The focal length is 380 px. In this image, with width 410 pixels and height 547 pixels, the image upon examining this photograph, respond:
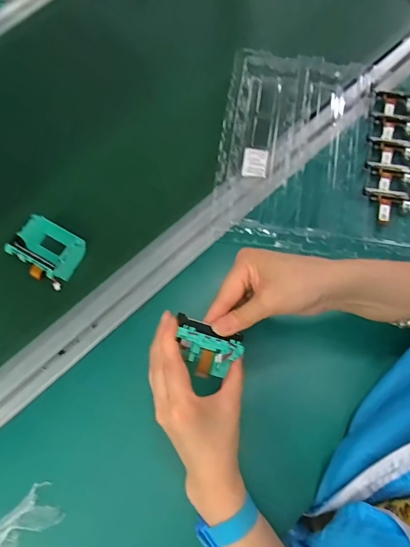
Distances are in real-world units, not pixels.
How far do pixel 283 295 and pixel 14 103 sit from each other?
515 mm

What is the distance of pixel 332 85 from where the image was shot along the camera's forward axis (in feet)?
1.887

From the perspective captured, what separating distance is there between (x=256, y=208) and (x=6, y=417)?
15.75 inches

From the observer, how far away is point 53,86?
61.3 cm

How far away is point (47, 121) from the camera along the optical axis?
0.625 meters

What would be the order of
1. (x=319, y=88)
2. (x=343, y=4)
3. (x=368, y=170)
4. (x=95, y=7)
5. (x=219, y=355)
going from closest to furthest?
(x=219, y=355)
(x=368, y=170)
(x=319, y=88)
(x=95, y=7)
(x=343, y=4)

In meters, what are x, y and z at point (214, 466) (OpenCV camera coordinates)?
(0.008, 0.171, 0.315)

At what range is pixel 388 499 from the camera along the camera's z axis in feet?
0.855

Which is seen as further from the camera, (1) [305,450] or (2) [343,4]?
(2) [343,4]

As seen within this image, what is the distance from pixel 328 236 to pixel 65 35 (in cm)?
48.1

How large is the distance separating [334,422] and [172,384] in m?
0.219

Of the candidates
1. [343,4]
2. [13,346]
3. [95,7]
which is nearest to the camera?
[13,346]

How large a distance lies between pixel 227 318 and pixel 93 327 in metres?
0.202

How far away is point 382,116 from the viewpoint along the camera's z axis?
21.67 inches

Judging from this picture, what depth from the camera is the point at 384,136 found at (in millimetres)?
542

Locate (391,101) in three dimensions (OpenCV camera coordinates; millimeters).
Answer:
(255, -227, 562)

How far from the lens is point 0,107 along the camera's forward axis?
0.609 meters

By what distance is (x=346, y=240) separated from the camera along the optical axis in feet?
1.554

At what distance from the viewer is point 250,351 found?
45.2cm

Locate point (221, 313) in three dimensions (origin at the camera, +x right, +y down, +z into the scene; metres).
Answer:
(0.016, 0.040, 0.353)

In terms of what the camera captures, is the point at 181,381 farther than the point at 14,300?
No

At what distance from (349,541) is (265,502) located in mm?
136

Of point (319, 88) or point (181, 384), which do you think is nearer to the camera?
point (181, 384)
